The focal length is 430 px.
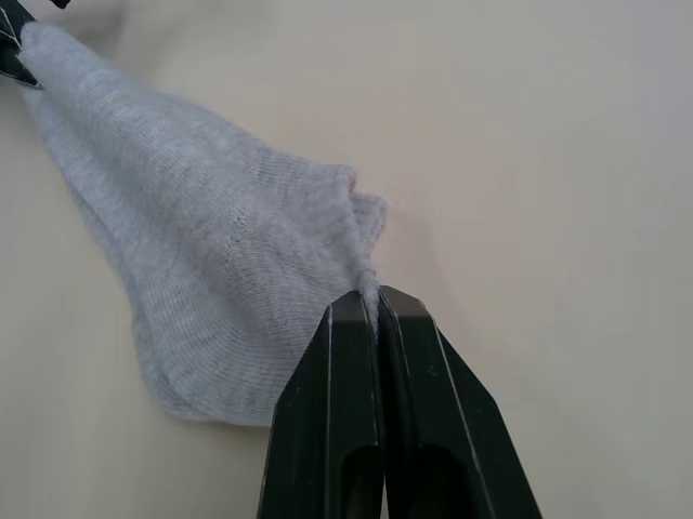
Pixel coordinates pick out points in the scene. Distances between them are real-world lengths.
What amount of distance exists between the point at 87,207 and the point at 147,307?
0.07m

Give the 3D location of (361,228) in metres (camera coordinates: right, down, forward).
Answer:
(0.004, -0.007, 0.113)

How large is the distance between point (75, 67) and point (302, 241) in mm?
154

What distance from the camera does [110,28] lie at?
0.844ft

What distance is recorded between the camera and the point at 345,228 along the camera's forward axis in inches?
4.40

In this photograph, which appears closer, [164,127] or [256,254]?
[256,254]

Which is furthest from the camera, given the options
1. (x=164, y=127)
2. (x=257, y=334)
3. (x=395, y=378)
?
(x=164, y=127)

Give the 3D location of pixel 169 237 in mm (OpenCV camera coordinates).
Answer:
(-57, -6, 135)

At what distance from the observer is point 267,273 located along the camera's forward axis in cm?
10.9

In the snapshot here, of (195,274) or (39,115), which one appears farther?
(39,115)

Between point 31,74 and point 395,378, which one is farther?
point 31,74

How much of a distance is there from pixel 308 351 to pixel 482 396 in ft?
0.09

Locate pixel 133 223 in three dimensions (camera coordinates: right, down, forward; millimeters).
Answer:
(-75, -12, 148)

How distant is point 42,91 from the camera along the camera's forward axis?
20.8 centimetres

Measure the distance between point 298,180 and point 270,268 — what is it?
0.03 meters

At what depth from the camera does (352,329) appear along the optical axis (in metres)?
0.07

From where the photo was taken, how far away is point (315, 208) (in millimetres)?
119

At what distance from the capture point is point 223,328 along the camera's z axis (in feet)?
0.37

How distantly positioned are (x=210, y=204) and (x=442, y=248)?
6.8 centimetres

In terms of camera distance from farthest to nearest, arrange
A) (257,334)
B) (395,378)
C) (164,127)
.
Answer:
(164,127) > (257,334) > (395,378)

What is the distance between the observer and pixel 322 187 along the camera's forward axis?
0.400 feet

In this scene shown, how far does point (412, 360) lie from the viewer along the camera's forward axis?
0.07 meters

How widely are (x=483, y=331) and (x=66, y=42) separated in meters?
0.23
